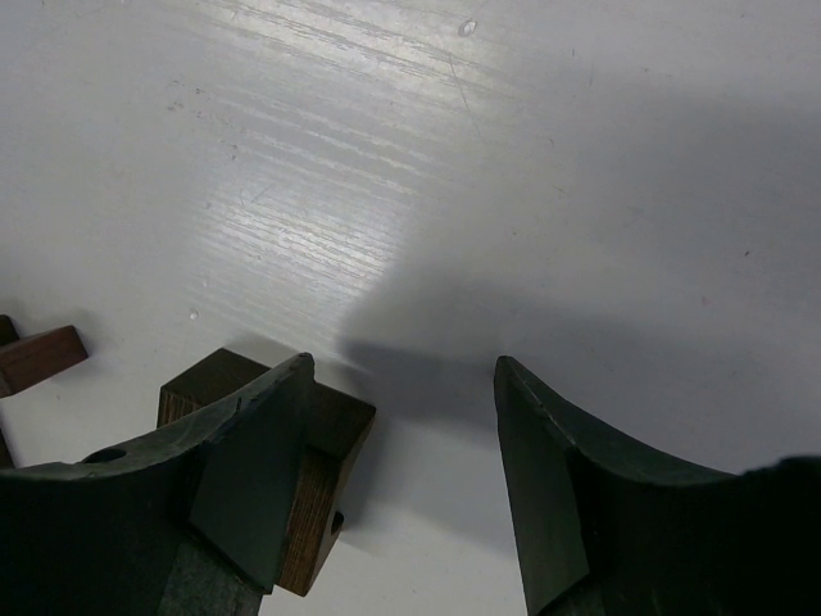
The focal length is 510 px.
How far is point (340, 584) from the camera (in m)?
0.20
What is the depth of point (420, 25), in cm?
12.3
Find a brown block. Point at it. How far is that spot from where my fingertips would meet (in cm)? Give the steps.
Where the fingertips would meet: pixel (402, 368), depth: about 14.9 cm
Brown block: pixel (35, 358), depth: about 17.2 cm
Ahead = object depth - fingertip depth = 17.2 - 14.9 = 2.3 cm
Right of the fingertips: about -12.7 cm
Down from the fingertips: about 0.0 cm
Straight-line distance = sqrt(ahead^2 + right^2 + down^2) = sqrt(2.3^2 + (-12.7)^2 + 0.0^2) = 12.9 cm
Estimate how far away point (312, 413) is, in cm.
15.1
